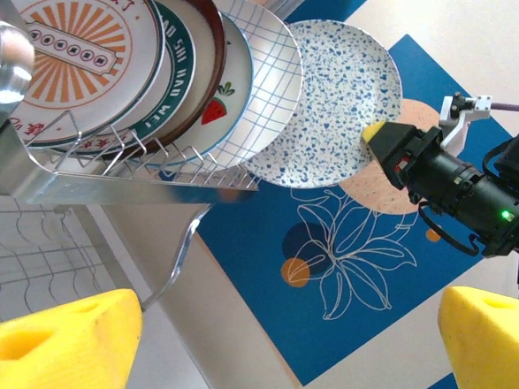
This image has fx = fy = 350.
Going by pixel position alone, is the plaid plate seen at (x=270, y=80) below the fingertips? no
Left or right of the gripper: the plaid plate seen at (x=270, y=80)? left
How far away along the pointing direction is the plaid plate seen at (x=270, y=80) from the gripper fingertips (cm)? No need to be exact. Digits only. 38
